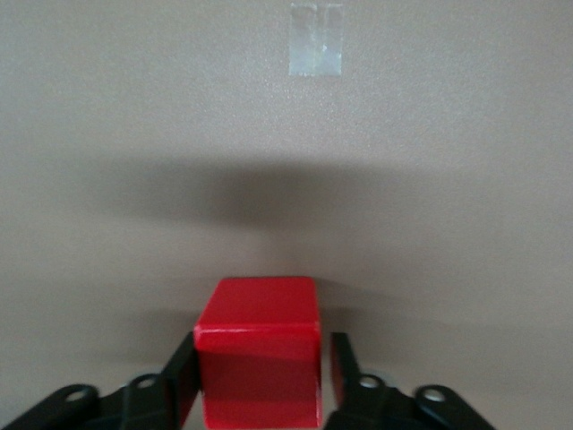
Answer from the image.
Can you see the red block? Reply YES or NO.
YES
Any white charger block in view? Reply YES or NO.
NO
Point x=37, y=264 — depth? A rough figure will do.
173 mm
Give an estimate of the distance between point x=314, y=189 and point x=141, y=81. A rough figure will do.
92 mm
